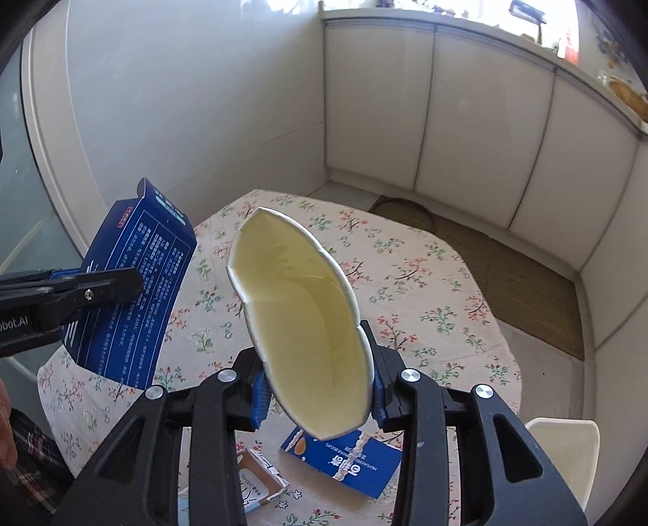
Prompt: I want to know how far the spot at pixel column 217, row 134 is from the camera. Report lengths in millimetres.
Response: 539 millimetres

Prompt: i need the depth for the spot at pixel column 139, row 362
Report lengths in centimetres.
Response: 11.2 centimetres

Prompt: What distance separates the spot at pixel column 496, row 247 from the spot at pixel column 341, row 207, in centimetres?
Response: 73.1 centimetres

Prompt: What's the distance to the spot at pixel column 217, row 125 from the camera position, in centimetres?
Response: 52.6 centimetres

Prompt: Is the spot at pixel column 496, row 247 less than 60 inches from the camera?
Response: Yes

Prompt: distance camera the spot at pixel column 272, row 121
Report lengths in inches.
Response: 26.6 inches

